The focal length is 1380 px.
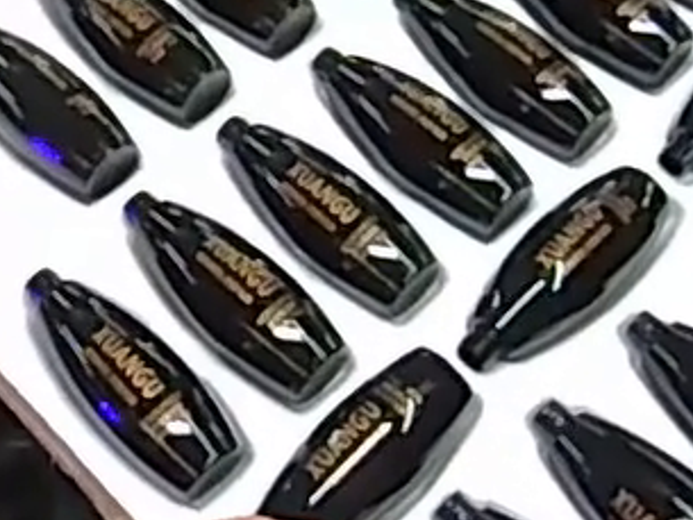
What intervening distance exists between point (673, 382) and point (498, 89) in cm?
15.5

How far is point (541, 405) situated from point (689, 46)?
0.584 feet

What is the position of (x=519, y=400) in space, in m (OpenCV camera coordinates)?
(0.062, 0.051, 0.501)

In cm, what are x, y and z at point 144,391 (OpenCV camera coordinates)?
(-7.1, 4.6, 47.9)

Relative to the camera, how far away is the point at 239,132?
0.550m

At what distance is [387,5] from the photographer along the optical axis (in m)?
0.587

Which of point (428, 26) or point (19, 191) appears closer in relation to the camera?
point (19, 191)

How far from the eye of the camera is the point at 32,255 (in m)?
0.521

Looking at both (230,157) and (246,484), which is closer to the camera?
(246,484)

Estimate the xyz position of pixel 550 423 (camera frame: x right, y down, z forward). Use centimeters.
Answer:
(7.3, 5.8, 49.7)

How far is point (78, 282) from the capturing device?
517 mm

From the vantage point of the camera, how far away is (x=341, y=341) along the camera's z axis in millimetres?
506

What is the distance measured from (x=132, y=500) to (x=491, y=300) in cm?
15.2

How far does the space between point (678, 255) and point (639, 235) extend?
18 mm

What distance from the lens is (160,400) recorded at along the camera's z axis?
0.478 metres

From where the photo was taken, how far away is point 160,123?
1.802ft

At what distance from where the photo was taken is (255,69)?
566 millimetres

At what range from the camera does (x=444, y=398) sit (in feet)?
1.620

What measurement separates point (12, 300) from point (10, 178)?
2.07 inches

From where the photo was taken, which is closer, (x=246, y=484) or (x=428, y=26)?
(x=246, y=484)

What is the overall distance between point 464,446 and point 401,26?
18.8cm
